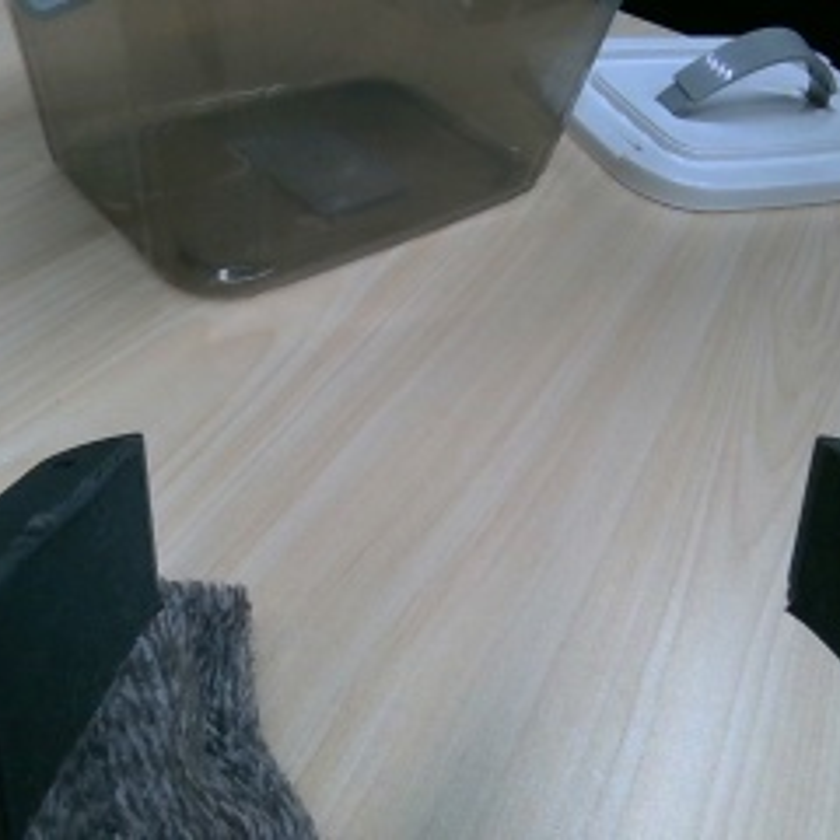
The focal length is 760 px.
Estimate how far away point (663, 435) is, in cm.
25.8
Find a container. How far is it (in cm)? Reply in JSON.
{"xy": [278, 131], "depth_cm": 23.0}
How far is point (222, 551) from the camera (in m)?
0.201
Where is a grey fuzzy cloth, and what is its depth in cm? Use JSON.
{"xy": [173, 775], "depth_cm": 14.1}
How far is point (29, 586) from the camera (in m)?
0.067
